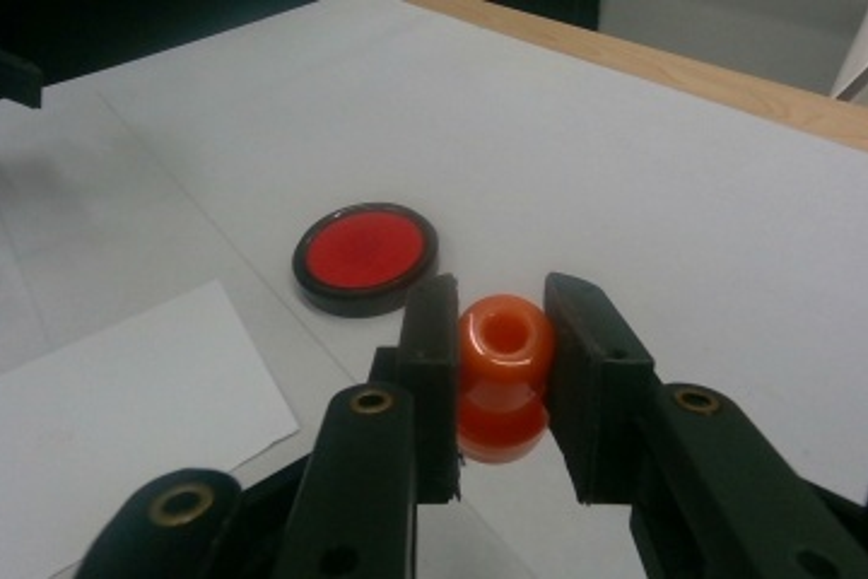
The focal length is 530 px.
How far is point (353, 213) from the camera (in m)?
0.27
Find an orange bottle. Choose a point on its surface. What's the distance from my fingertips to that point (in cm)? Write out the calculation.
Where the fingertips would meet: at (496, 319), depth ≈ 11.2 cm
Orange bottle: at (507, 336), depth ≈ 9.6 cm
Ahead = object depth - fingertip depth = 9.6 - 11.2 = -1.6 cm
Right of the fingertips ≈ 0.1 cm
Down from the fingertips ≈ 0.2 cm
Straight-line distance = √(ahead² + right² + down²) = √((-1.6)² + 0.1² + 0.2²) = 1.6 cm
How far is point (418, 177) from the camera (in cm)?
30.9
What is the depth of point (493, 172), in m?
0.31
